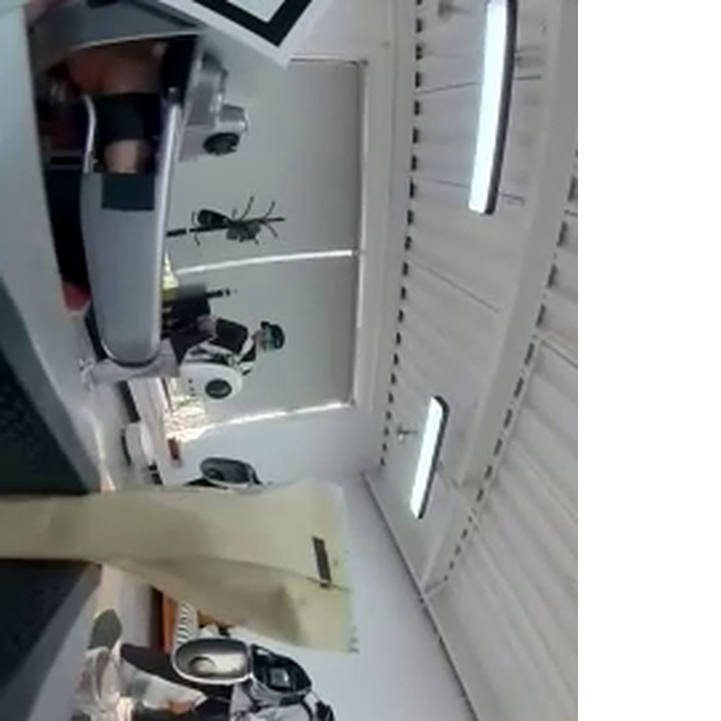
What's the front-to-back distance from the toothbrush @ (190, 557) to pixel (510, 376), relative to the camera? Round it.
239 centimeters.
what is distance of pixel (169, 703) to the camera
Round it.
I'd estimate 203 centimeters.
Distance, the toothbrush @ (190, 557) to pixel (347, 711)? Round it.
Around 378 centimeters, point to point.
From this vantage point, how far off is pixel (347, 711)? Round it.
Close to 249 centimeters.
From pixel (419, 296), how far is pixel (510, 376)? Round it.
Looks like 154 centimeters.
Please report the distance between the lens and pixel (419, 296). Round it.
Maybe 385 centimeters.
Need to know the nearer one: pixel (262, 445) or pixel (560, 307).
Pixel (560, 307) is the nearer one.
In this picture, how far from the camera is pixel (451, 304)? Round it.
It's roughly 332 centimeters from the lens.
